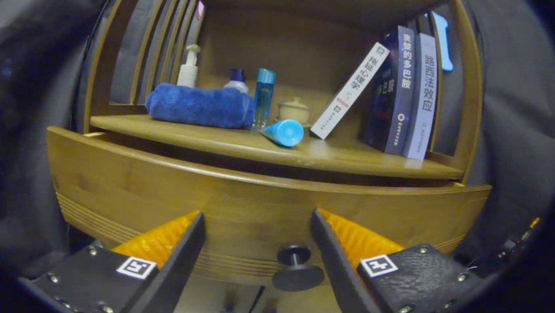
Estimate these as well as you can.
<question>please estimate depth for the white pump bottle
Tell me briefly. Don't guess: give "absent" if it isn't shown.</question>
<answer>Around 407 millimeters.</answer>
<question>Quick sanity check: the rolled blue towel more than 150 millimeters out from the camera? (Y/N)
Don't guess: give "absent" if it isn't shown.</question>
<answer>Y</answer>
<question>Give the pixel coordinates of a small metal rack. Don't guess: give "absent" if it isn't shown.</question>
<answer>absent</answer>
<question>If you stretched a string from the point at x=108, y=106 straight to the white book seen at x=350, y=90, how long would it be? Tell me briefly. Don't guess: give "absent" if it isn't shown.</question>
<answer>Estimated: 404 millimeters.</answer>
<question>Does the photo show a small blue-capped bottle? (Y/N)</question>
<answer>Y</answer>
